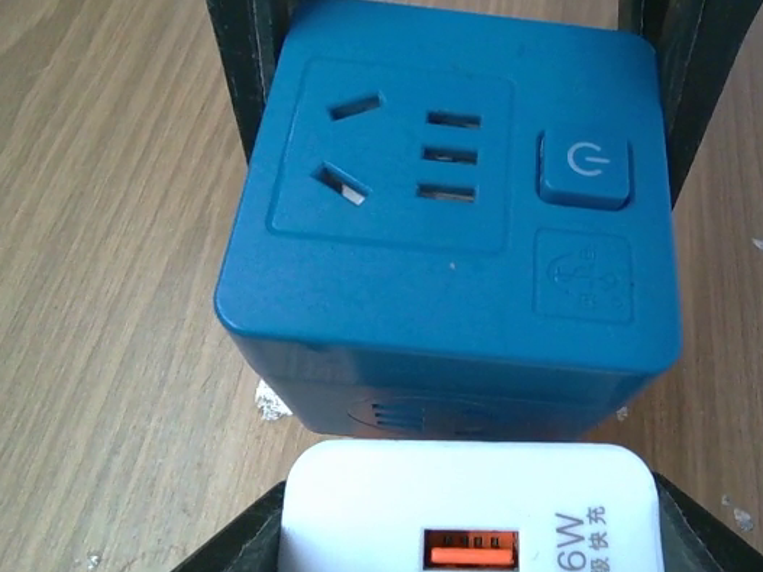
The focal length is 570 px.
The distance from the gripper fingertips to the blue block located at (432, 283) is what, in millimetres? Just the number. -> 45
